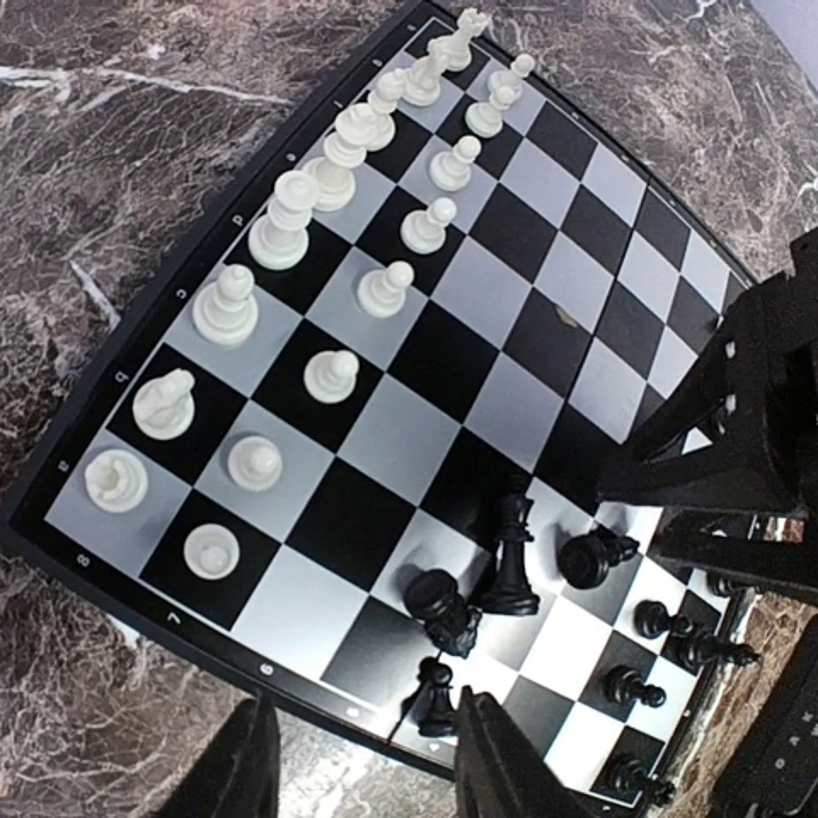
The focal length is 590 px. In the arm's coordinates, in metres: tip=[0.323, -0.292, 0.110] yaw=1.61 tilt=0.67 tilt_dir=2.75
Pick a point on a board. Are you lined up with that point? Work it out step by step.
Board: pixel (575, 293)
Spot straight below the gripper: (284, 636)
Error right in the picture ≈ 0.114 m
Error up in the picture ≈ 0.120 m
Picture right, in the arm's axes = (cos(yaw), sin(yaw)) = (cos(1.61), sin(1.61)) = (-0.039, 0.999)
Picture up, in the arm's axes = (-sin(yaw), cos(yaw)) = (-0.999, -0.039)
Move = error right × picture right + error up × picture up = 0.114 × (-0.039, 0.999) + 0.120 × (-0.999, -0.039) = (-0.124, 0.109) m
Target = tip + move = (0.323, -0.292) + (-0.124, 0.109) = (0.199, -0.183) m
Distance to move = √((-0.124)² + 0.109²) = 0.165 m
Lined up (within 0.02 m)? 0.165 ≥ 0.02, so no
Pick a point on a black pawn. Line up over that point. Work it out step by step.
Black pawn: pixel (585, 558)
Spot straight below the gripper: (284, 636)
Error right in the picture ≈ 0.106 m
Error up in the picture ≈ 0.019 m
Picture right, in the arm's axes = (cos(yaw), sin(yaw)) = (cos(1.61), sin(1.61)) = (-0.039, 0.999)
Picture up, in the arm's axes = (-sin(yaw), cos(yaw)) = (-0.999, -0.039)
Move = error right × picture right + error up × picture up = 0.106 × (-0.039, 0.999) + 0.019 × (-0.999, -0.039) = (-0.023, 0.105) m
Target = tip + move = (0.323, -0.292) + (-0.023, 0.105) = (0.300, -0.187) m
Distance to move = √((-0.023)² + 0.105²) = 0.107 m
Lined up before the move (within 0.02 m)? 0.107 ≥ 0.02, so no
